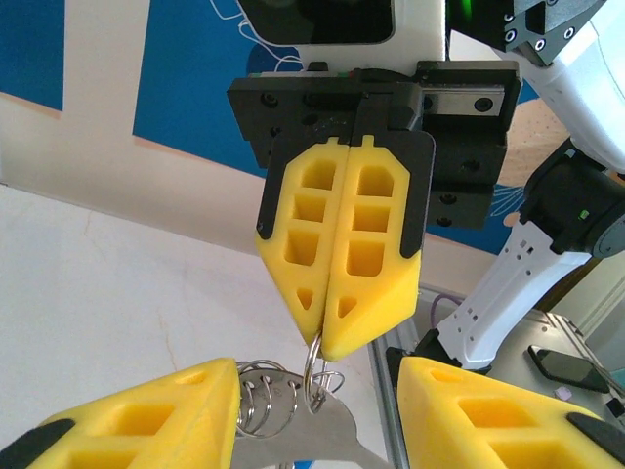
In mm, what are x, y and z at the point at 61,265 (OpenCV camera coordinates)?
(-360, 45, 543)

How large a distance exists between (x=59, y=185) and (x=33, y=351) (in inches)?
14.69

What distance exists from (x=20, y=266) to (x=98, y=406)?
57.7 centimetres

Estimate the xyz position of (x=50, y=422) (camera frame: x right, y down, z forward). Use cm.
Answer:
(-4.5, 3.2, 6.5)

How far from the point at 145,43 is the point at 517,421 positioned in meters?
0.661

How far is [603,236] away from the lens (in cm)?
34.7

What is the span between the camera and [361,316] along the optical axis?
0.343 ft

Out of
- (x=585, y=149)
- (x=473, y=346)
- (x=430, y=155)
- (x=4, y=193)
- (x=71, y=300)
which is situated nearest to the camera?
(x=430, y=155)

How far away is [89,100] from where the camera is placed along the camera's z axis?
615mm

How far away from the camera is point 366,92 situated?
0.412ft

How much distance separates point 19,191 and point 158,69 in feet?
1.010

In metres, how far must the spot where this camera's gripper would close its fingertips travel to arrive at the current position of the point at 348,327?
0.016

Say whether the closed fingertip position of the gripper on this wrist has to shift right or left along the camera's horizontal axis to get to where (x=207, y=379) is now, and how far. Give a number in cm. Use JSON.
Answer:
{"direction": "left", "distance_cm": 2.3}

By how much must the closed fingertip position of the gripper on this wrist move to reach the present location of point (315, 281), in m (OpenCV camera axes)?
(-0.001, -0.021, 0.017)

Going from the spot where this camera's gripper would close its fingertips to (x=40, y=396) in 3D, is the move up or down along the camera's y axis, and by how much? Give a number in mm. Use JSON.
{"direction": "down", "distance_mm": 138}

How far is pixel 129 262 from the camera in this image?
59.5 cm

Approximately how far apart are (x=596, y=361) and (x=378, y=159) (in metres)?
1.022

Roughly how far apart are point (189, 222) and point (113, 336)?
30.4 centimetres

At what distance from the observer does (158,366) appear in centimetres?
47.9

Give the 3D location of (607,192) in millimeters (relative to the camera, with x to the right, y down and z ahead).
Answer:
(265, -37, 341)

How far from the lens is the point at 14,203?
1.975ft

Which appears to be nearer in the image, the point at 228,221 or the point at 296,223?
the point at 296,223

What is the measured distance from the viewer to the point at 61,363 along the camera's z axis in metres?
0.439

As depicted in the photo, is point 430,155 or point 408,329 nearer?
point 430,155

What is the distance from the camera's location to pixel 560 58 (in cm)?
21.5

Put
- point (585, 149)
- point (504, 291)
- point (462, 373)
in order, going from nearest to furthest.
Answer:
point (462, 373), point (585, 149), point (504, 291)

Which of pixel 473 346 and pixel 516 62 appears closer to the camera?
pixel 516 62
